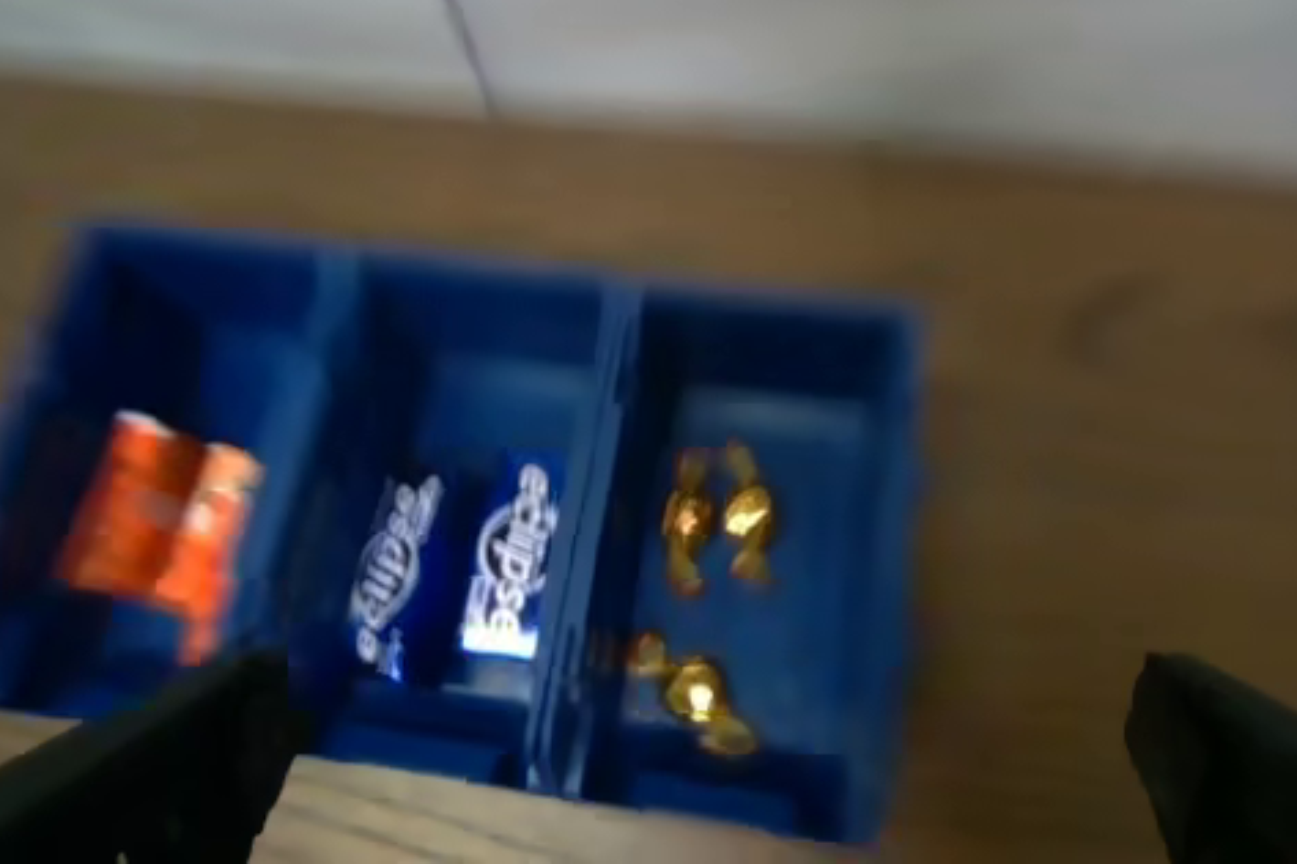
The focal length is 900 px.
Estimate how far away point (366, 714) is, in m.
0.311
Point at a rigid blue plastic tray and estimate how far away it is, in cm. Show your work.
Location: (377, 366)
Edge pixels: (390, 764), (472, 260)
Apparent size = √((472 - 390)² + (764 - 260)²) = 511 px
Physical size ≈ 17.0 cm
Distance from the camera = focal length × physical size / apparent size = 900 × 17.0 / 511 = 29.9 cm
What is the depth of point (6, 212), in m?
0.412
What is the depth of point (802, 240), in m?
0.401
